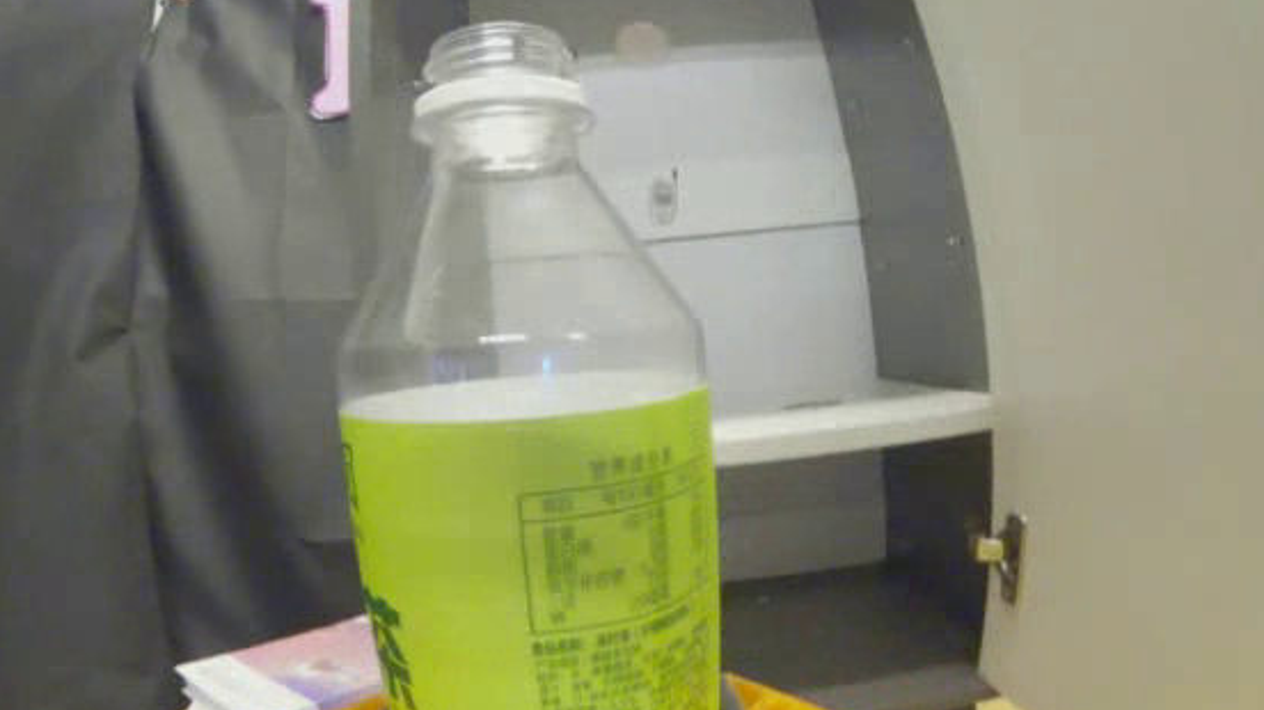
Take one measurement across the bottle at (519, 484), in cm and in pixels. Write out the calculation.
Real size ~ 4.8 cm
Endpoints: (353, 508), (713, 458)
Size in pixels = sqrt((713 - 353)**2 + (508 - 458)**2) = 363 px
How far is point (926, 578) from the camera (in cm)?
23.3
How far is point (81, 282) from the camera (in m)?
0.45
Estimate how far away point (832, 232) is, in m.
0.30
